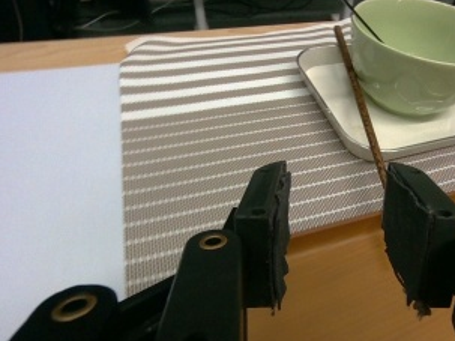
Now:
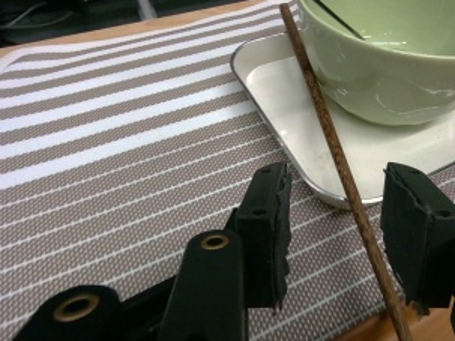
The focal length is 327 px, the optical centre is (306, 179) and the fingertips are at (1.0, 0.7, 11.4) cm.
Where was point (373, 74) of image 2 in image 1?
[395, 72]
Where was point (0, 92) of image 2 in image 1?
[133, 62]
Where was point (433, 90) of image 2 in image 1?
[434, 86]
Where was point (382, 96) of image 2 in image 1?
[400, 89]
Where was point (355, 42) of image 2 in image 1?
[385, 49]
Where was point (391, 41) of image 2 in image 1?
[409, 50]
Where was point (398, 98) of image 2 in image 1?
[411, 91]
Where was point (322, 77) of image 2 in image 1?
[361, 75]
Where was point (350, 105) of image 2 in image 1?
[379, 97]
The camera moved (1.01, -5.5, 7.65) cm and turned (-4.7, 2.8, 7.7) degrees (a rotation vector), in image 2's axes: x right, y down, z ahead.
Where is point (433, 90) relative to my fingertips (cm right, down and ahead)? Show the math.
Match in image 1: (434, 86)
Lens distortion: small
Corrected for the turn = (434, 86) rotated by (4.7, -2.8, -7.7) degrees = (404, 43)
Shift in y = 43 − 90 = -47 px
Pixels from centre = 43 − 179 = -136 px
Depth = (focal length × move down − pixels from centre × move ahead) / shift = (327 × (-5.5) − (-136) × 7.65) / (-47) = (-1798.5 − (-1040.4)) / (-47) = -758.1 / (-47) = 16.1 cm
Right of the camera = (x − centre x) × depth / focal length = (433 − 306) × 16.1 / 327 = 6.3 cm
Down from the camera = (y − centre y) × depth / focal length = (90 − 179) × 16.1 / 327 = -4.4 cm
Offset = (right, down, depth) − fingertips = (6.3, -4.4, 16.1) − (1.0, 0.7, 11.4) = (5.3, -5.1, 4.7) cm
Between the fingers? no
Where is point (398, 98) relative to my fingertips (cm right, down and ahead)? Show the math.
Match in image 1: (411, 91)
Lens distortion: small
Corrected for the turn = (411, 91) rotated by (4.7, -2.8, -7.7) degrees = (382, 50)
Shift in y = 50 − 98 = -48 px
Pixels from centre = 50 − 179 = -129 px
Depth = (focal length × move down − pixels from centre × move ahead) / shift = (327 × (-5.5) − (-129) × 7.65) / (-48) = (-1798.5 − (-986.85)) / (-48) = -811.65 / (-48) = 16.9 cm
Right of the camera = (x − centre x) × depth / focal length = (398 − 306) × 16.9 / 327 = 4.8 cm
Down from the camera = (y − centre y) × depth / focal length = (98 − 179) × 16.9 / 327 = -4.2 cm
Offset = (right, down, depth) − fingertips = (4.8, -4.2, 16.9) − (1.0, 0.7, 11.4) = (3.8, -4.9, 5.5) cm
Between the fingers? no
